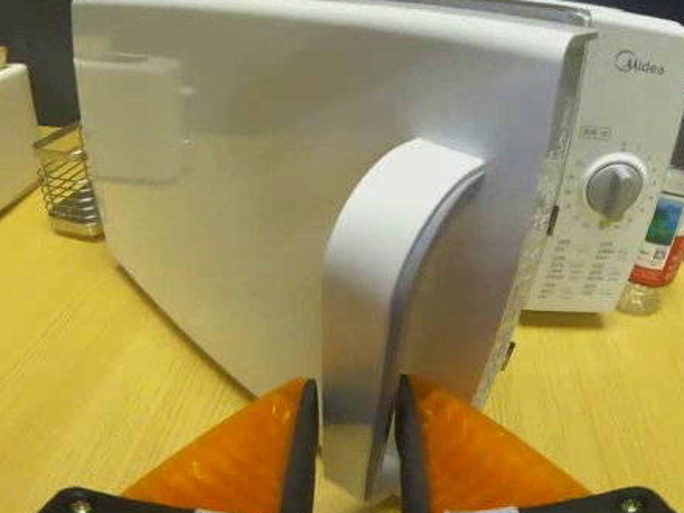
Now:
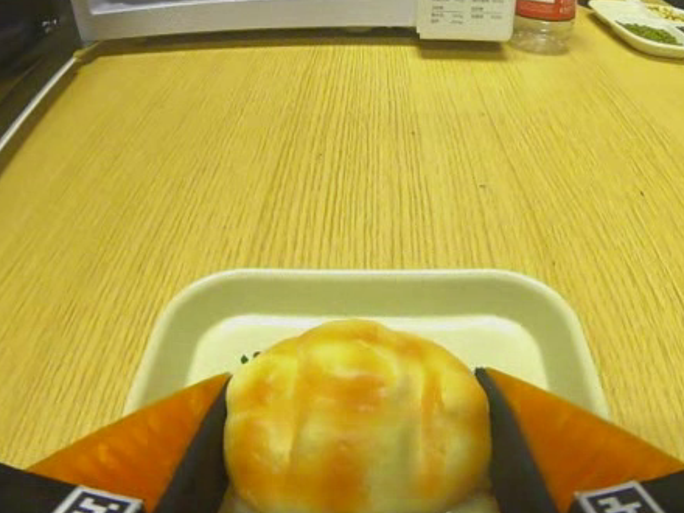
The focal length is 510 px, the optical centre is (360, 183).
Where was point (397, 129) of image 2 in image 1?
hidden
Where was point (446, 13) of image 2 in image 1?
[558, 289]
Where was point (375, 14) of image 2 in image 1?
hidden
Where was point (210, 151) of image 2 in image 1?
hidden
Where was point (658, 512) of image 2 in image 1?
on the gripper
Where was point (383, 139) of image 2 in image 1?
hidden
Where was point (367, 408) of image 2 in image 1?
out of view
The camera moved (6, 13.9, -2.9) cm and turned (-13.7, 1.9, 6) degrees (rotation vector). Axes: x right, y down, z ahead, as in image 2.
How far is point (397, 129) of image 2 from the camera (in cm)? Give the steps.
Same point in image 1: hidden, so can't triangulate
Depth by eye ≈ 31.0 cm
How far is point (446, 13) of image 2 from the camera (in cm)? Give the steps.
Same point in image 1: (558, 289)
Lens distortion: too large to triangulate
Depth by eye ≈ 37.5 cm
